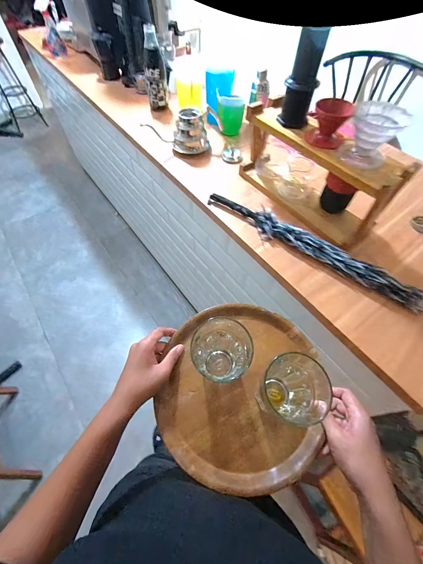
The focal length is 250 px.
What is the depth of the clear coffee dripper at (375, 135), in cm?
55.9
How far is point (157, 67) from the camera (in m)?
0.949
